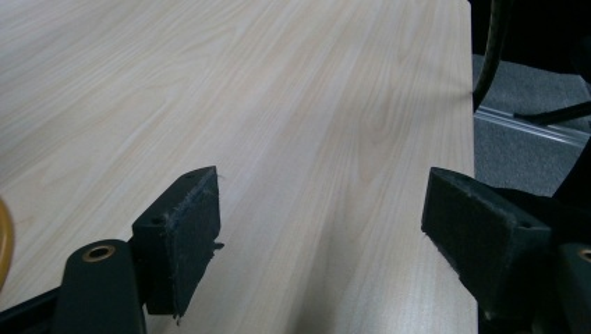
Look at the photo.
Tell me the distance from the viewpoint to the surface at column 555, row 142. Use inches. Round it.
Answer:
About 50 inches.
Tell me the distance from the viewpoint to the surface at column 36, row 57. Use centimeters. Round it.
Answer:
Its depth is about 26 centimeters.
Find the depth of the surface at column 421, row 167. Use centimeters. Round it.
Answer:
The camera is 21 centimeters from the surface at column 421, row 167.
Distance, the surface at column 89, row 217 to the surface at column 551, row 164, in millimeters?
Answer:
roughly 1527 millimeters
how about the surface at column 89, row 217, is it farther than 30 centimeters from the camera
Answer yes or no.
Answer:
no
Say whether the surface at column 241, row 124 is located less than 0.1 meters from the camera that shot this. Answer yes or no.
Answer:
no
